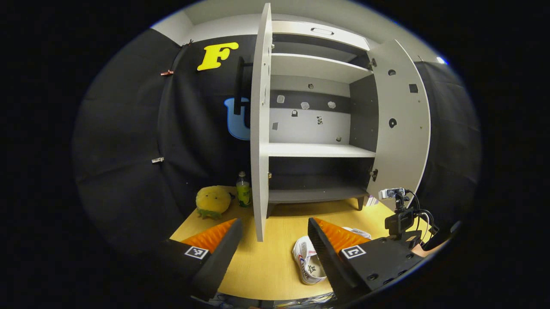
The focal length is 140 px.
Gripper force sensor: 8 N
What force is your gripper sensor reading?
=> 8 N
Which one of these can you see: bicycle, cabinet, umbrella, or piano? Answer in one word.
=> Cabinet
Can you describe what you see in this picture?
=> A white cabinet with its doors open stands on a yellowish wooden surface, with a rounded yellow object and a small bottle beside it, black cloth behind, and two gripper fingers with orange parts in front.
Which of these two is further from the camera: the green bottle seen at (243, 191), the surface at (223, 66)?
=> The surface at (223, 66).
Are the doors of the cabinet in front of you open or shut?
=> They are open
